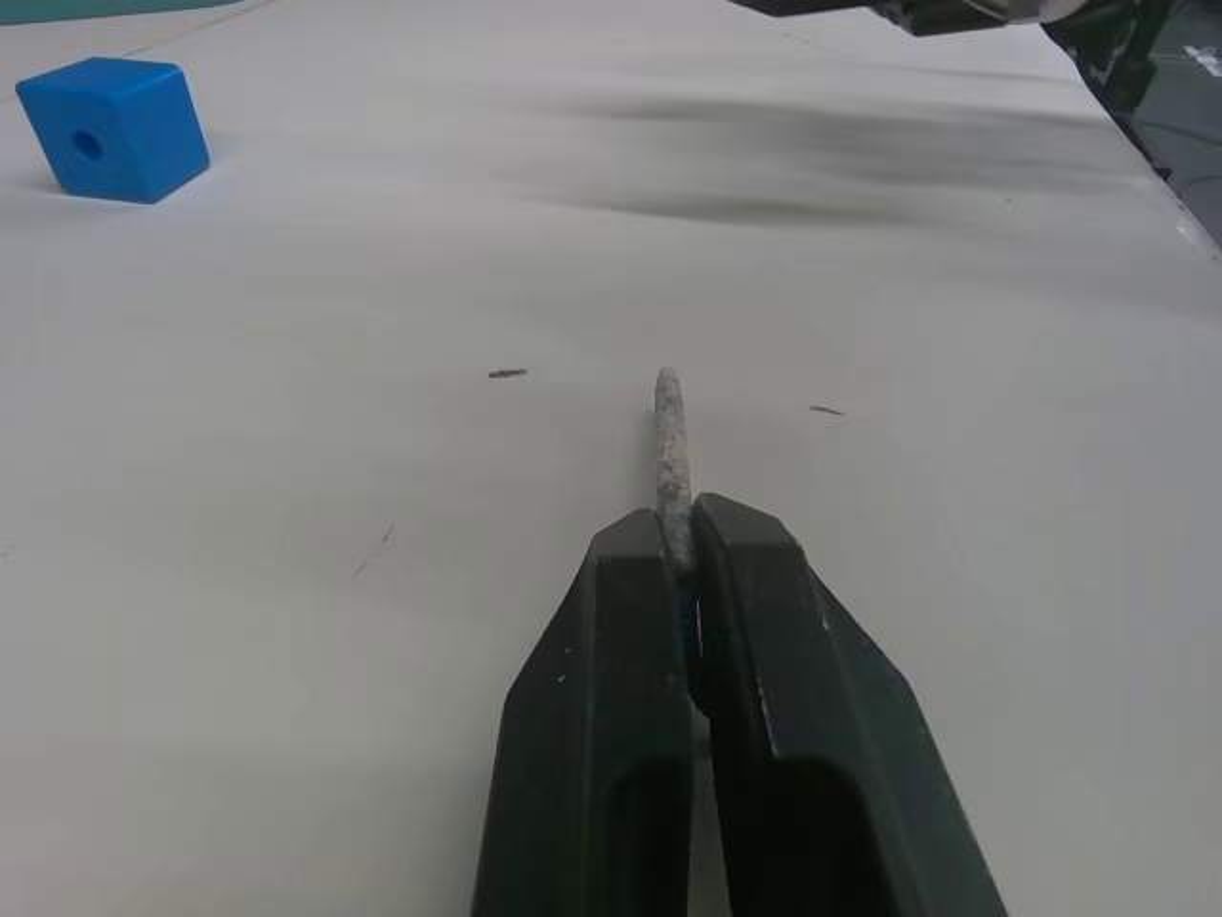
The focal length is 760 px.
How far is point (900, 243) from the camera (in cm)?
19.8
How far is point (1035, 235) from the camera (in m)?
0.205
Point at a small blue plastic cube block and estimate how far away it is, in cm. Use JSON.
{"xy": [117, 125], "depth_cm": 18.9}
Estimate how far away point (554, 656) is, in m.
0.069
